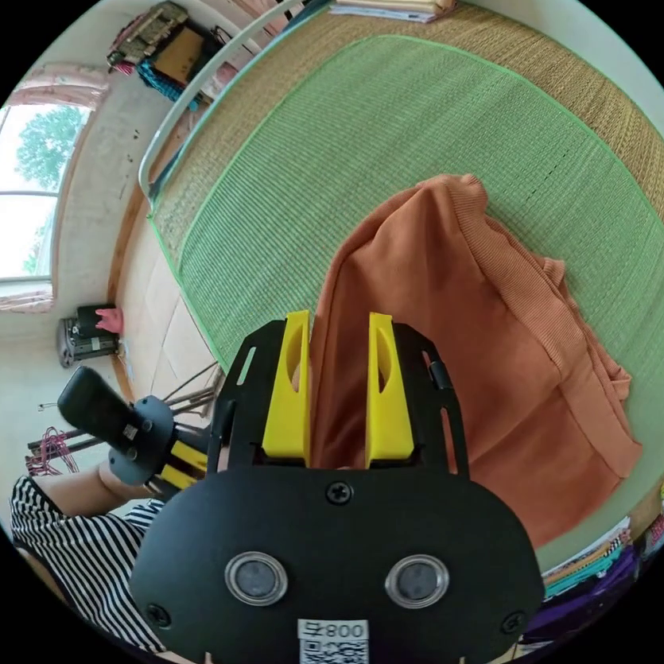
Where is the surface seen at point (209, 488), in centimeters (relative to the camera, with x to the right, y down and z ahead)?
(-3.2, 4.1, 4.5)

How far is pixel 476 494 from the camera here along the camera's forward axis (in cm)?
4.3

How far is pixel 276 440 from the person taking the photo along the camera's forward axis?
6.4 centimetres

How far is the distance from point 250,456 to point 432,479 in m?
0.052

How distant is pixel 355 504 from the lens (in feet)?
0.145

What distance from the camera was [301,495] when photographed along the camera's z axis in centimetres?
4.6

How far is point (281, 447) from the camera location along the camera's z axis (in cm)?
6.3

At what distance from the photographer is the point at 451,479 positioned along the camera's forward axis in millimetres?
47

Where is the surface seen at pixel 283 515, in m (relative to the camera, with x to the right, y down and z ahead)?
(-0.012, 0.043, 0.042)

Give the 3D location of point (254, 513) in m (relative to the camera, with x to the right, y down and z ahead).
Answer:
(-0.019, 0.043, 0.042)

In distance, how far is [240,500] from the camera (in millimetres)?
44

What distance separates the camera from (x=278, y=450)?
0.062m

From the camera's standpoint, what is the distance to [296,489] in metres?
0.047
